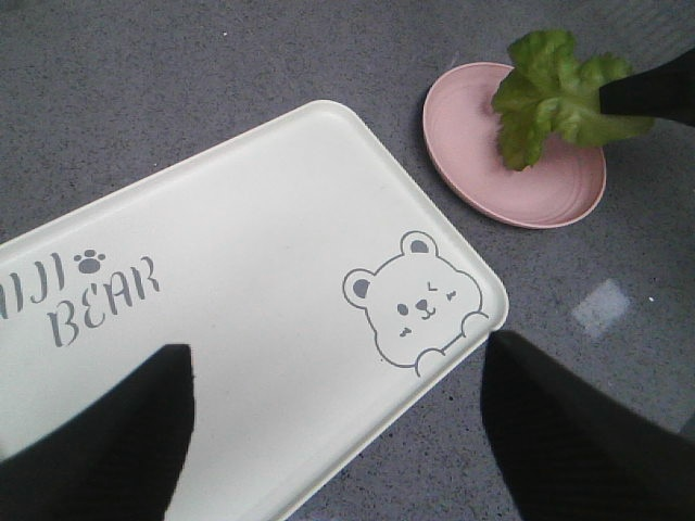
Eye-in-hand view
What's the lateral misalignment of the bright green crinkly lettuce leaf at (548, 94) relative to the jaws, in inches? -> For the bright green crinkly lettuce leaf at (548, 94): 7.4 inches right.
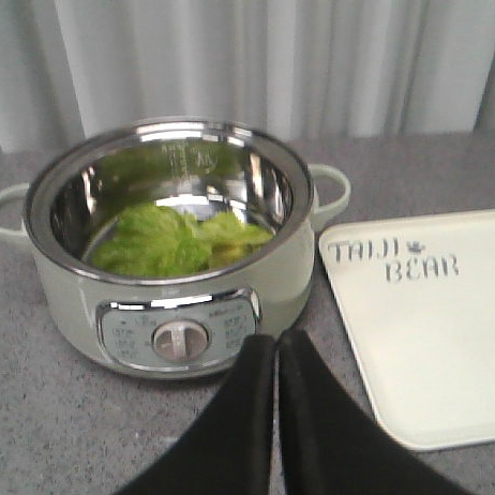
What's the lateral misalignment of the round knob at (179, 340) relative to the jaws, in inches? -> For the round knob at (179, 340): 2.4 inches left.
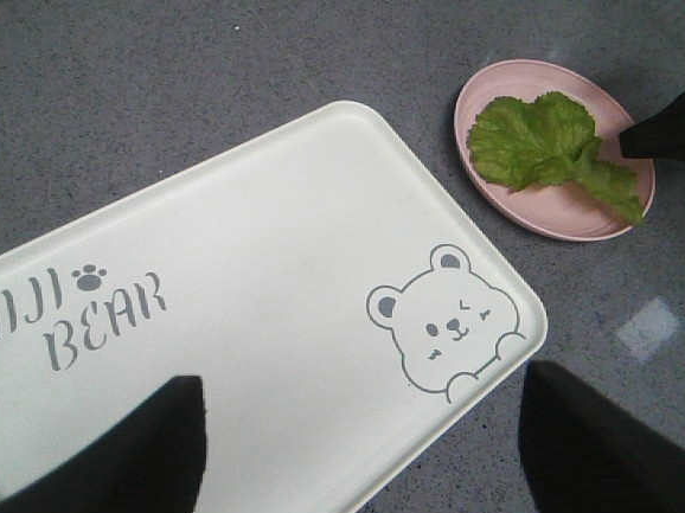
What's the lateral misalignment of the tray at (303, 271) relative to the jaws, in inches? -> For the tray at (303, 271): 1.5 inches left.
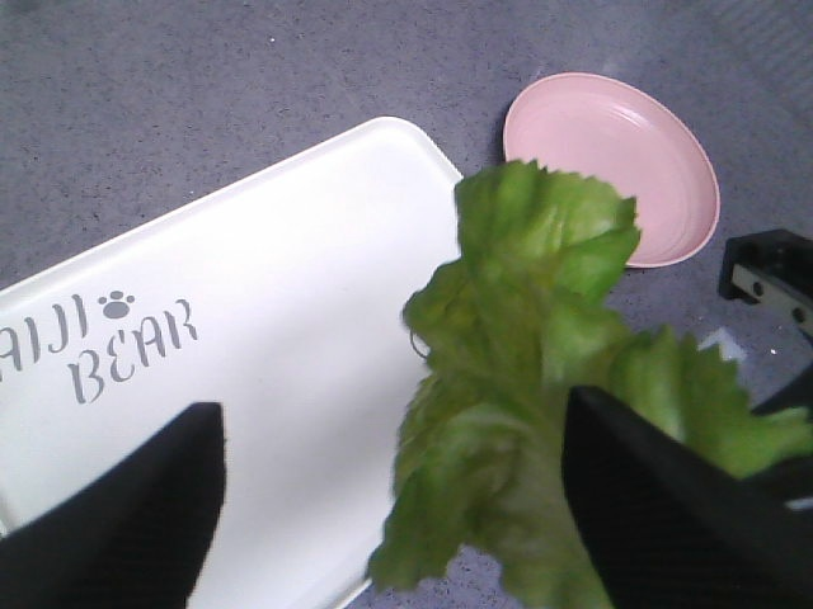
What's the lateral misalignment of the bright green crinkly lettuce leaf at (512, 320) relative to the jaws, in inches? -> For the bright green crinkly lettuce leaf at (512, 320): 1.0 inches right.
